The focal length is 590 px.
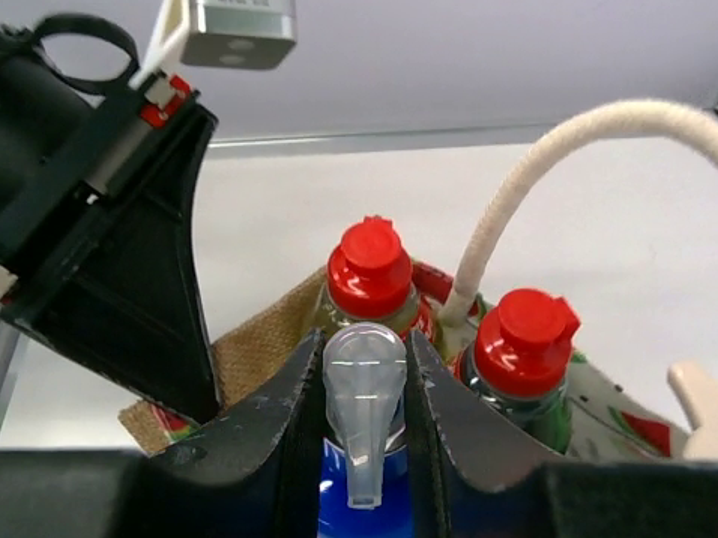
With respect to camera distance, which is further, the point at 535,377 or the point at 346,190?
the point at 346,190

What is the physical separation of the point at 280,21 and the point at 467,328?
0.148 metres

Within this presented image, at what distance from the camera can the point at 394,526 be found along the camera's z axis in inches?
6.69

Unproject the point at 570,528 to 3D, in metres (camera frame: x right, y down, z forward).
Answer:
(0.013, 0.017, 0.037)

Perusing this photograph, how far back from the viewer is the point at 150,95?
0.653 feet

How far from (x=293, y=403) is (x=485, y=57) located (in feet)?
1.849

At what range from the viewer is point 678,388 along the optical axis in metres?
0.163

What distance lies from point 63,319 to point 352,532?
0.117 m

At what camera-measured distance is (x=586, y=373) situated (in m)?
0.227

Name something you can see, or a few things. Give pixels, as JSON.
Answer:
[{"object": "rope handle", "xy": [666, 119]}]

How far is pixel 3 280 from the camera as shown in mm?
178

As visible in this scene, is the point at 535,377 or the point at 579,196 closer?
the point at 535,377

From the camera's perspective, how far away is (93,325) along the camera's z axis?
0.204m

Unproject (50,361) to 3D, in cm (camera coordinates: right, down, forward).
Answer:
(-21.1, 6.3, 40.8)

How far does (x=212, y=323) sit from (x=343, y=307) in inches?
9.59

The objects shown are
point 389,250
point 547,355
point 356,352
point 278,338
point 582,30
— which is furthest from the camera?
point 582,30

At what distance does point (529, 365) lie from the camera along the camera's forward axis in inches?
6.90

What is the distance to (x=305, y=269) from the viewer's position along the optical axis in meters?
0.456
